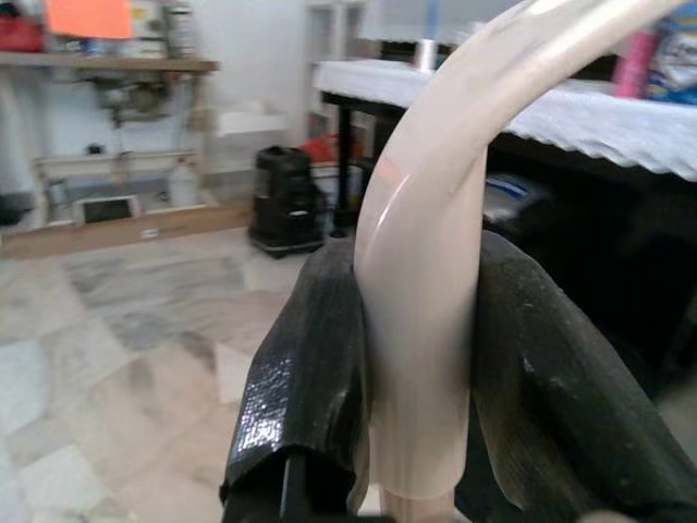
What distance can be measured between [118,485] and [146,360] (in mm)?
365

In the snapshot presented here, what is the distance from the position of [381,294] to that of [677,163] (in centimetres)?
96.3

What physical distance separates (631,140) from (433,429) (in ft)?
3.22

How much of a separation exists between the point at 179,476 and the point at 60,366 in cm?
49.7

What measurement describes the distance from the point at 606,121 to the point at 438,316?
39.82 inches

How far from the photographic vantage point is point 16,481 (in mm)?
863

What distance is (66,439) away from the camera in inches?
36.95

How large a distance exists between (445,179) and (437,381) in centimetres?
3.6

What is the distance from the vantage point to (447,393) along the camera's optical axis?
7.9cm

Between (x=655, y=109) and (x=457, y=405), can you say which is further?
(x=655, y=109)

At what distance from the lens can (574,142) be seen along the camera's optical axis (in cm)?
95.3

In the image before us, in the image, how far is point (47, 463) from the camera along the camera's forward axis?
2.927ft

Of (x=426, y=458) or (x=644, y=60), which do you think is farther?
(x=644, y=60)

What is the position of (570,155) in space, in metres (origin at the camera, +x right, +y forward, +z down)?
(0.496, 0.980, -0.219)

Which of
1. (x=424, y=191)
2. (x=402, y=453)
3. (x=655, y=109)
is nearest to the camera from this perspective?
(x=424, y=191)

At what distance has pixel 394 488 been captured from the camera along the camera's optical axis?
9.1cm

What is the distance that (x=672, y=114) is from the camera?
0.80 m

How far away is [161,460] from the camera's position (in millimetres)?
909

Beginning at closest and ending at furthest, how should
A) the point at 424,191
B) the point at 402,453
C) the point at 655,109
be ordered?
the point at 424,191 < the point at 402,453 < the point at 655,109

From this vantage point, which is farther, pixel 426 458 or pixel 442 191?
pixel 426 458

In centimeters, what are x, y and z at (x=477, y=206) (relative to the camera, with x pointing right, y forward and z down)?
(2.1, 7.0, -0.7)

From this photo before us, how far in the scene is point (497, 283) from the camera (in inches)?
2.64

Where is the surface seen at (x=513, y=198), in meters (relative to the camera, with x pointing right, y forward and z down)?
(0.412, 1.094, -0.136)
